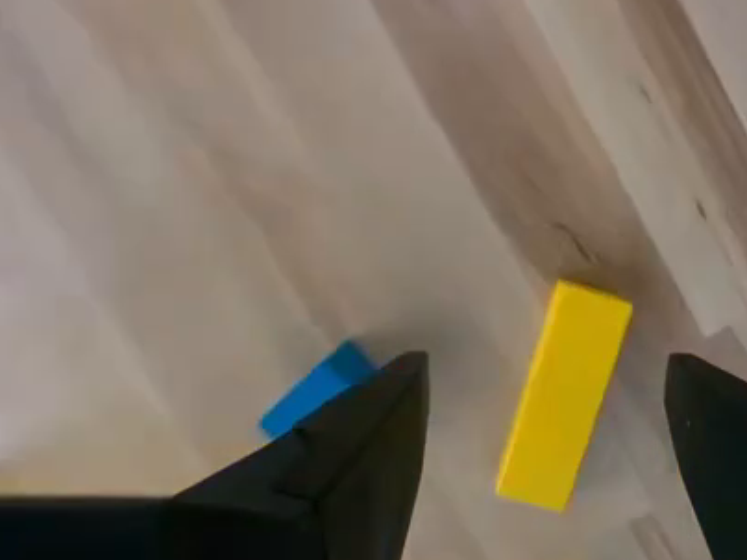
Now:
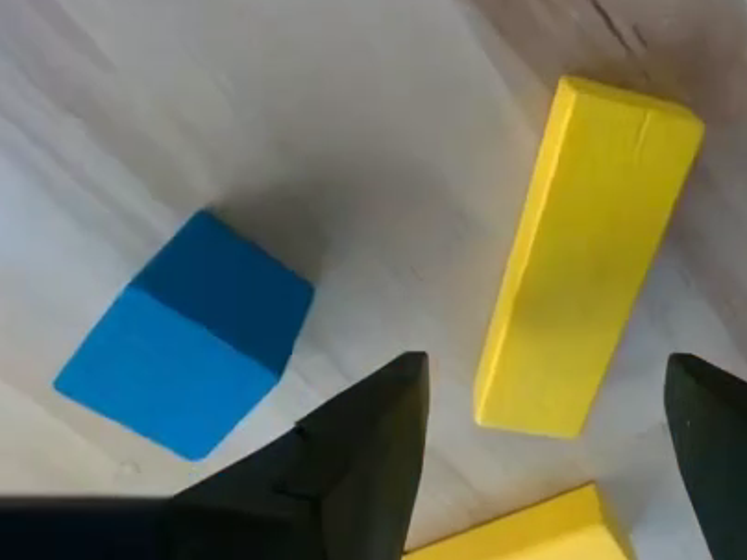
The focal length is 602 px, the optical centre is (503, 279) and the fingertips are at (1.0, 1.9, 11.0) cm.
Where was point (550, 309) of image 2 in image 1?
[549, 413]
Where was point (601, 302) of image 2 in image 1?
[579, 410]
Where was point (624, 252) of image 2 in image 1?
[590, 381]
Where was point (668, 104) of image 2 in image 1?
[611, 294]
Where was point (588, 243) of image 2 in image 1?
[570, 374]
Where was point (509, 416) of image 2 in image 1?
[518, 489]
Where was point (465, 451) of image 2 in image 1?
[484, 533]
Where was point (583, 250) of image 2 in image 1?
[567, 378]
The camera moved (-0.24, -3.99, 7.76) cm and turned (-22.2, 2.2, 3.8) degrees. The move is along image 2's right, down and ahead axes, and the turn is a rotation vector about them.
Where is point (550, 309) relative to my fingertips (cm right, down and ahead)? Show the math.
In image 1: (549, 413)
Lens distortion: small
Without the rotation = (549, 413) rotated by (22.2, -2.2, -3.8) degrees = (526, 174)
Disparity in y = 174 − 309 = -135 px
Pixels from centre = 174 − 279 = -105 px
Depth = (focal length × move down − pixels from centre × move ahead) / disparity = (602 × (-3.99) − (-105) × 7.76) / (-135) = (-2401.98 − (-814.8)) / (-135) = -1587.18 / (-135) = 11.8 cm
Right of the camera = (x − centre x) × depth / focal length = (550 − 503) × 11.8 / 602 = 0.9 cm
Down from the camera = (y − centre y) × depth / focal length = (309 − 279) × 11.8 / 602 = 0.6 cm
From the fingertips = (right, down, depth) − fingertips = (0.9, 0.6, 11.8) − (1.0, 1.9, 11.0) = (-0.1, -1.3, 0.8) cm
Would the fingertips close on that exact spot? maybe
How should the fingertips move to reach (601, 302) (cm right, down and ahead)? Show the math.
In image 1: (579, 410)
Lens distortion: small
Without the rotation = (579, 410) rotated by (22.2, -2.2, -3.8) degrees = (556, 169)
Disparity in y = 169 − 302 = -133 px
Pixels from centre = 169 − 279 = -110 px
Depth = (focal length × move down − pixels from centre × move ahead) / disparity = (602 × (-3.99) − (-110) × 7.76) / (-133) = (-2401.98 − (-853.6)) / (-133) = -1548.38 / (-133) = 11.6 cm
Right of the camera = (x − centre x) × depth / focal length = (601 − 503) × 11.6 / 602 = 1.9 cm
Down from the camera = (y − centre y) × depth / focal length = (302 − 279) × 11.6 / 602 = 0.4 cm
From the fingertips = (right, down, depth) − fingertips = (1.9, 0.4, 11.6) − (1.0, 1.9, 11.0) = (0.9, -1.5, 0.6) cm
Would the fingertips close on that exact spot? maybe
